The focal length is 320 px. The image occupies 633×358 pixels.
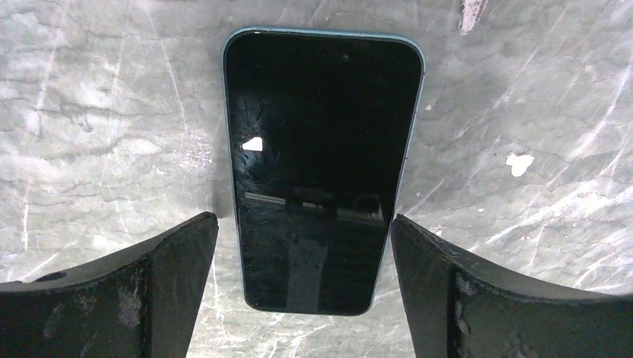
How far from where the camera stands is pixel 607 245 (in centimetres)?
16.7

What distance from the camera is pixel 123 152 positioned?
0.14m

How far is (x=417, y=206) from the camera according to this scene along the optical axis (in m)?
0.15

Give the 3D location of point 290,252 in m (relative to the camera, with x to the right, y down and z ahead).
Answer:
(-0.012, 0.036, 0.161)

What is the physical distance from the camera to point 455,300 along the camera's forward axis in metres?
0.08

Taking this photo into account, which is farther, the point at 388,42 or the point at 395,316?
the point at 395,316

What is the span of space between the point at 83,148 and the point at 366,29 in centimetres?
12.6

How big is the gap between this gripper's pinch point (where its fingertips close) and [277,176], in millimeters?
24

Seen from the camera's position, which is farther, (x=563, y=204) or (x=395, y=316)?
(x=395, y=316)

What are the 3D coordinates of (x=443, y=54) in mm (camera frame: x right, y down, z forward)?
(47, -47, 118)

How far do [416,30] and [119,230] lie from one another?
16.2 centimetres

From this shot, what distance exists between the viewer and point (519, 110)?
12.9 cm

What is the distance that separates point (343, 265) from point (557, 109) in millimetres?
117

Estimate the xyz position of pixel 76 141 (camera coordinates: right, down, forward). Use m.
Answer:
(-0.101, -0.017, 0.135)

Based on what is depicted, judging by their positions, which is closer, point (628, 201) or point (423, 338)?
point (423, 338)

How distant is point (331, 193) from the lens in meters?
0.14

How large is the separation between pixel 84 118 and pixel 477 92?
0.16 m

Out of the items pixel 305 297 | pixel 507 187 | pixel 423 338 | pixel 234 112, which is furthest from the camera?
pixel 305 297

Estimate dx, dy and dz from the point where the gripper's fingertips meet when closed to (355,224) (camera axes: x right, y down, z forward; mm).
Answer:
(25, 3, 3)

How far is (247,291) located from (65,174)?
0.10m

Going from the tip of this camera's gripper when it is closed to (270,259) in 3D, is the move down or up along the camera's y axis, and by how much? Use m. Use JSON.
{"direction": "down", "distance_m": 0.023}

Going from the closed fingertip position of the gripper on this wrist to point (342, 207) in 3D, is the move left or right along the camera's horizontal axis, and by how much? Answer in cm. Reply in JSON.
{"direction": "right", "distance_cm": 1.8}

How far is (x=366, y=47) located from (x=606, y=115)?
0.345ft

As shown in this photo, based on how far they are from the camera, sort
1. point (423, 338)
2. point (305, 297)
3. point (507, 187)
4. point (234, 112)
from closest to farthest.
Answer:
point (423, 338) < point (234, 112) < point (507, 187) < point (305, 297)

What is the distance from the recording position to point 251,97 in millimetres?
122

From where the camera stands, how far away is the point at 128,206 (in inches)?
5.99

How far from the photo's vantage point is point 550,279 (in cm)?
18.0
